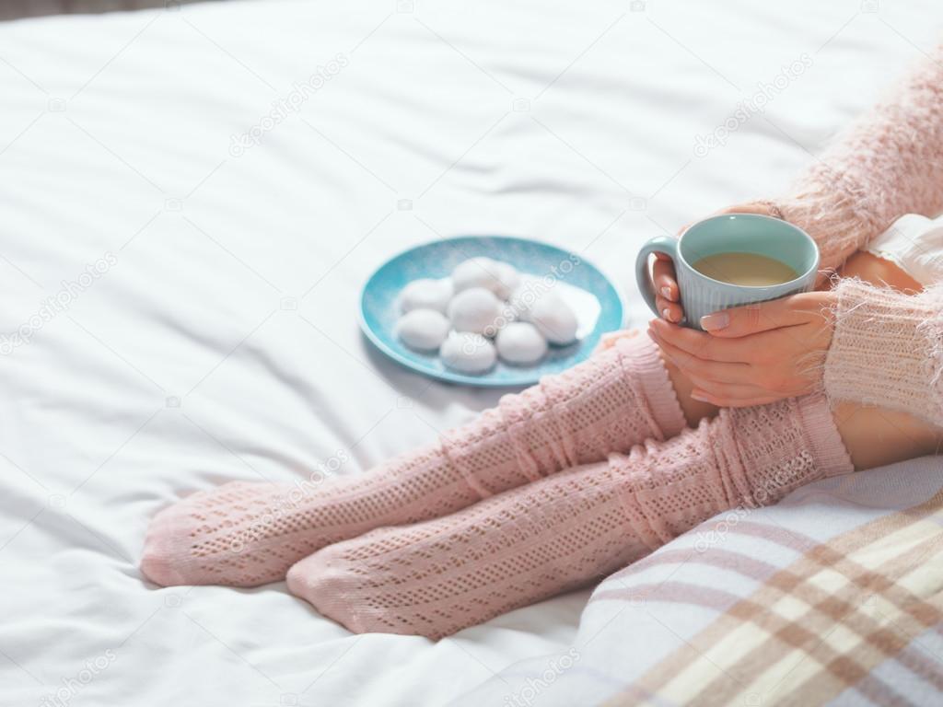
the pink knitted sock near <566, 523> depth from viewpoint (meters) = 1.138
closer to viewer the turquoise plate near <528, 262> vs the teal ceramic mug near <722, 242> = teal ceramic mug
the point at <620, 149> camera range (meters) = 1.569
